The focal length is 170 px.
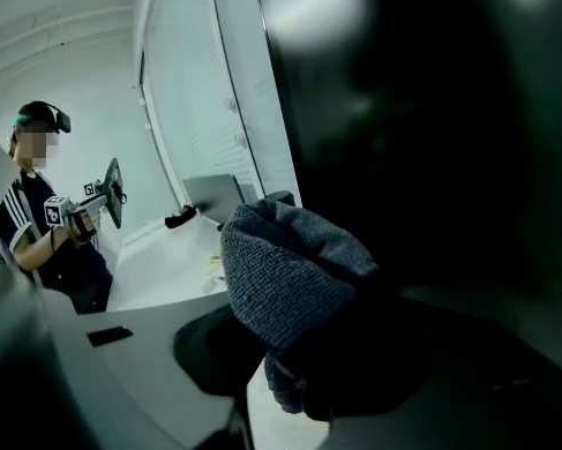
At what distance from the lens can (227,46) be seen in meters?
0.291

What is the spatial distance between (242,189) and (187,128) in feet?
1.534

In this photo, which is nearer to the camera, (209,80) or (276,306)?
(276,306)

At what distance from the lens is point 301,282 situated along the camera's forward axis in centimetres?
6.5

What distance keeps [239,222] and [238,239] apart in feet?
0.046

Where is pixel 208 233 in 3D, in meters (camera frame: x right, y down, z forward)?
(-0.348, 0.046, 0.825)

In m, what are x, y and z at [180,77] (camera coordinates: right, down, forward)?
(-0.447, -0.587, 0.532)

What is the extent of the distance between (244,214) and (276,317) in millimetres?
57

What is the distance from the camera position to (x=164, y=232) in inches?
42.61

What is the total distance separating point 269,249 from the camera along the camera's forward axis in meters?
0.074

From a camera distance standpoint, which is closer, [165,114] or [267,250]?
[267,250]

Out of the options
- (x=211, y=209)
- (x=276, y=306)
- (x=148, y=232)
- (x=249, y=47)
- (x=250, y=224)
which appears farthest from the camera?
(x=148, y=232)

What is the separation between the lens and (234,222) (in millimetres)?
94

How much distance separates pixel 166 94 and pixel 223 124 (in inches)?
27.47

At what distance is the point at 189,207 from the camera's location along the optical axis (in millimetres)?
1218

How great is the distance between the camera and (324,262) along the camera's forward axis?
87mm

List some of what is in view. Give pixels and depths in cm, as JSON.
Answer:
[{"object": "grey-blue knitted cloth", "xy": [292, 274], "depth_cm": 6.7}]

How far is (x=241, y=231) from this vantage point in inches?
3.49
